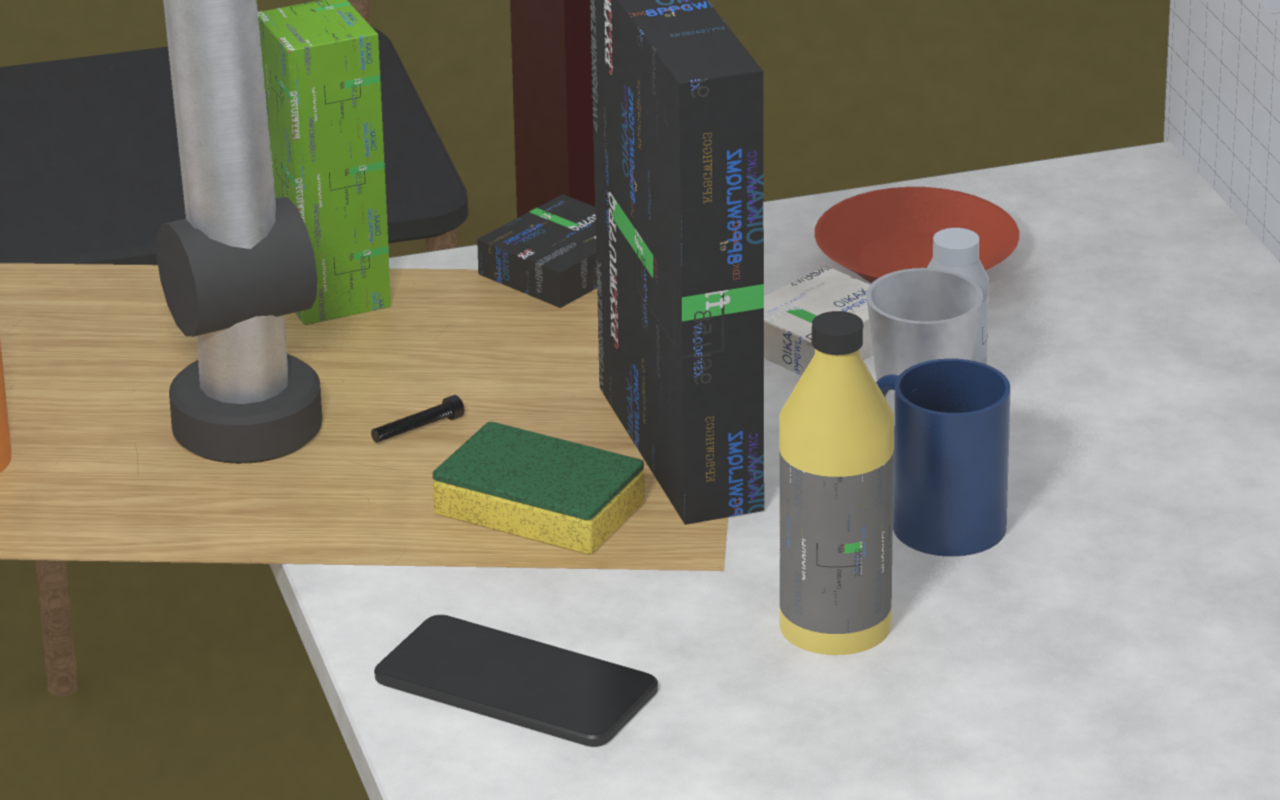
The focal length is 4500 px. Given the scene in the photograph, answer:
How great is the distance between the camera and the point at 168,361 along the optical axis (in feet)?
9.90

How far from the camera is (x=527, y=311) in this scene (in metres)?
3.07

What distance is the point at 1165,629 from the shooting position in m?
2.71

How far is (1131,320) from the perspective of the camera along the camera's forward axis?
304.8cm

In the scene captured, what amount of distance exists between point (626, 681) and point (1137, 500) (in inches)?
15.21

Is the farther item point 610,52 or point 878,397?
point 610,52

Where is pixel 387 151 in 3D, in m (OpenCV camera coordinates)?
(-0.234, -0.230, 4.166)

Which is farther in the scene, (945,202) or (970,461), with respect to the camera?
(945,202)

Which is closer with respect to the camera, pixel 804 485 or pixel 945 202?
pixel 804 485

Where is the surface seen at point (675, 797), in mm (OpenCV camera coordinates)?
(20, 227, 2565)

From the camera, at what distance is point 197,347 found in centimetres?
289.8

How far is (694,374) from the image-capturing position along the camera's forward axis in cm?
277.1

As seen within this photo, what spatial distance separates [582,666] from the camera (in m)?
2.67

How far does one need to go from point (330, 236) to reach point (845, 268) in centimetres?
36.2

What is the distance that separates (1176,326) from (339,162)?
0.57 m

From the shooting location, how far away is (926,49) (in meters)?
5.41

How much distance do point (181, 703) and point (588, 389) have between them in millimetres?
1320
